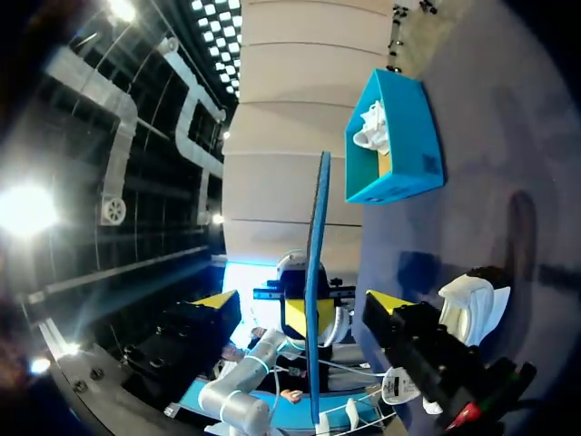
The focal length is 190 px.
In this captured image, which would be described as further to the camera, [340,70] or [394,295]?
[340,70]

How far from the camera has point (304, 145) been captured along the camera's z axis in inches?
69.09

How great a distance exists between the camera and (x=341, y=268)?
2.02 m

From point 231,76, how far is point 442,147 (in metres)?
5.38

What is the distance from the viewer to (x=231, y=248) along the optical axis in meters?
2.00

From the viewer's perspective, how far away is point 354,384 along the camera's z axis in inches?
36.79

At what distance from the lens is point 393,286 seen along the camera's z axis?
0.54m

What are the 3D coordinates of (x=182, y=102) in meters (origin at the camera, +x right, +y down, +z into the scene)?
(-2.969, -2.980, 3.291)

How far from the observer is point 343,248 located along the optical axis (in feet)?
6.50

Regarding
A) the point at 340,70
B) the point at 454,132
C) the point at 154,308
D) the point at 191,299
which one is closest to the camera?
the point at 454,132

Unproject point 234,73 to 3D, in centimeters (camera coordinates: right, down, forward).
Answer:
(-175.6, -382.2, 351.0)

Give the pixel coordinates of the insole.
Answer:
[317, 272]

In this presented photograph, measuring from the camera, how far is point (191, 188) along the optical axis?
4.50 meters

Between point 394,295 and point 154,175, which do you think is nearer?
point 394,295

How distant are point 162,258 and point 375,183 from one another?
492.9 cm

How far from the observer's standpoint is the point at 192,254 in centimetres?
468.6

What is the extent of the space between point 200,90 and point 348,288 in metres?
5.73

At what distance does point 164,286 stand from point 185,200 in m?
2.33
